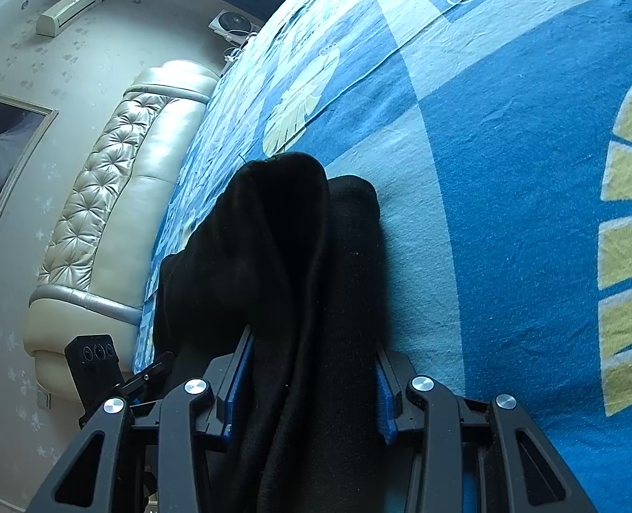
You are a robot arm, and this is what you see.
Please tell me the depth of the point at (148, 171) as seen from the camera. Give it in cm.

115 cm

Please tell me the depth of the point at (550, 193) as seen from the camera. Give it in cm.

6 cm

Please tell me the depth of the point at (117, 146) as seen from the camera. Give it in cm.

114 cm

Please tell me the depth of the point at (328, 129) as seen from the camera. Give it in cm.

18 cm

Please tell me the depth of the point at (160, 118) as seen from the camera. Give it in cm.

126 cm

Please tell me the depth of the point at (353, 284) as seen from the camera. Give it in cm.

10 cm

